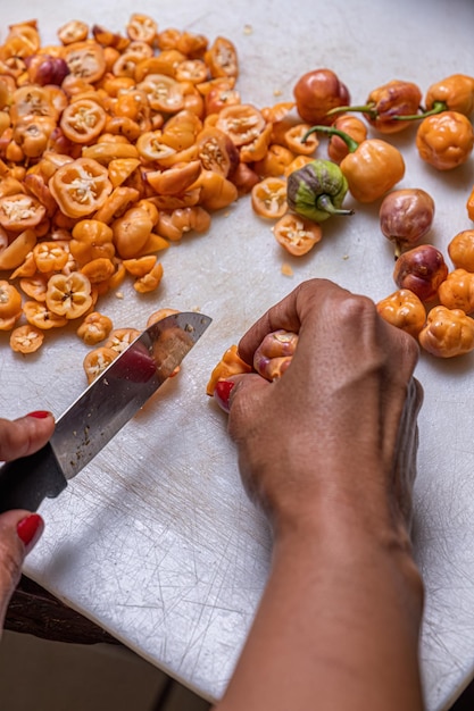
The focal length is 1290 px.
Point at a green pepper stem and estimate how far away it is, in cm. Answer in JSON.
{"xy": [333, 133], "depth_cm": 67.5}
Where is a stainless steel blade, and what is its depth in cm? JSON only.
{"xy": [123, 389], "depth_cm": 58.1}
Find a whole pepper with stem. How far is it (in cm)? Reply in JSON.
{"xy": [367, 165], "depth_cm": 65.5}
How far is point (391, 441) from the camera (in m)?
0.517
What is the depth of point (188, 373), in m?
0.623
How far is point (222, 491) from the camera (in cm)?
58.7
